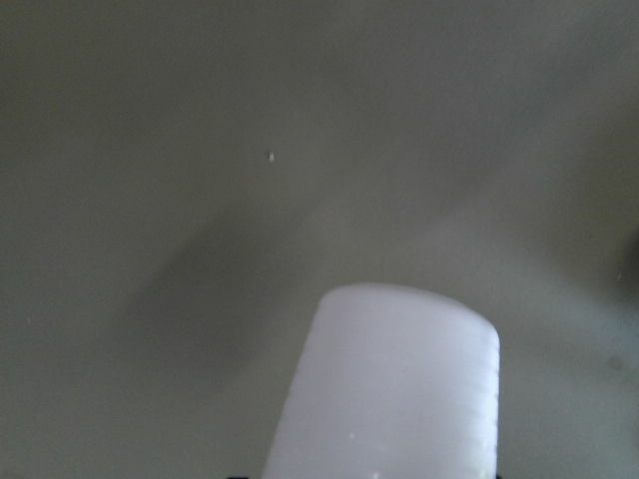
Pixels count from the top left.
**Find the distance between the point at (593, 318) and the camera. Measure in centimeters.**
27.8

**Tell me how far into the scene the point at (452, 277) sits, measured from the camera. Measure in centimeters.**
26.6

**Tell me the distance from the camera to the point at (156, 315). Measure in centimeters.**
27.9

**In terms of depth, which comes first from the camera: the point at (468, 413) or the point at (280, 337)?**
point at (468, 413)

